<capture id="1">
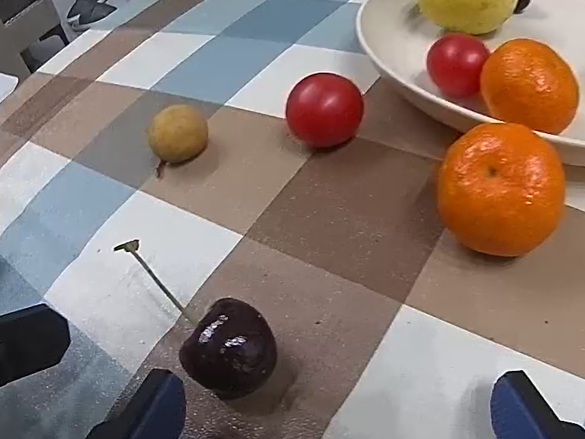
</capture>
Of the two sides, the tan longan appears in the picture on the left.
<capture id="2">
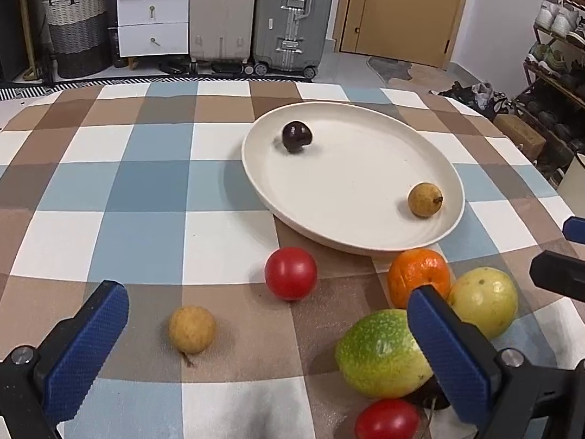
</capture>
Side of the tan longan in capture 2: right.
